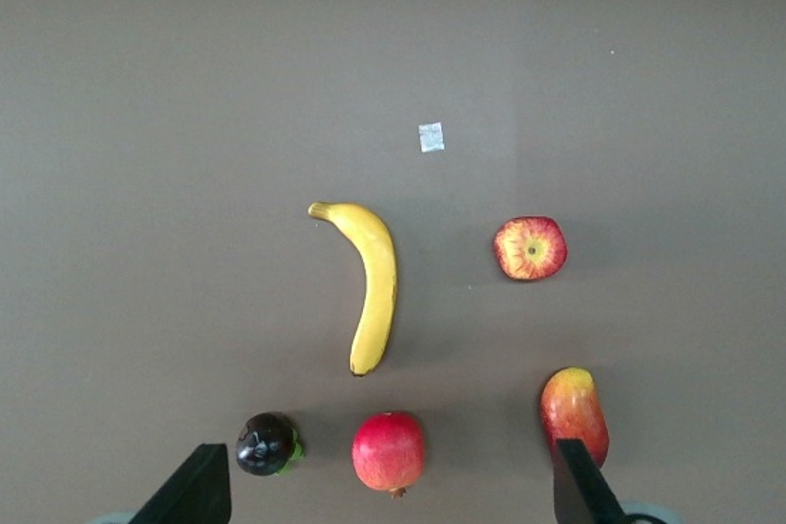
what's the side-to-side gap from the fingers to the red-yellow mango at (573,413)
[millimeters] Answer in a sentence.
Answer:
Lining my fingers up with the red-yellow mango at (573,413) takes a sideways move of 155 mm right.
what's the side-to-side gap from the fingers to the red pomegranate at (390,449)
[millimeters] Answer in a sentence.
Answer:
Lining my fingers up with the red pomegranate at (390,449) takes a sideways move of 30 mm left.
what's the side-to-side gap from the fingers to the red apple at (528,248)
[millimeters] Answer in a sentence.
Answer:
Lining my fingers up with the red apple at (528,248) takes a sideways move of 108 mm right.
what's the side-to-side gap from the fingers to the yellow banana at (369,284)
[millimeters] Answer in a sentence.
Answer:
Lining my fingers up with the yellow banana at (369,284) takes a sideways move of 54 mm left.
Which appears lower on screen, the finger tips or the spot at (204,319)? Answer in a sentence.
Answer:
The finger tips are lower in the photo.
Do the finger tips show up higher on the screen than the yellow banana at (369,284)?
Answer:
No.
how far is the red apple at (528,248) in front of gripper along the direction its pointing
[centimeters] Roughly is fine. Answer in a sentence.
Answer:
Looking down the gripper's axis, the fingertips are behind the red apple at (528,248) by 39 cm.
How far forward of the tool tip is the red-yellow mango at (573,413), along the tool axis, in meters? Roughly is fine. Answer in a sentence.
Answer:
To be level with the red-yellow mango at (573,413), the gripper must still advance 0.39 m.
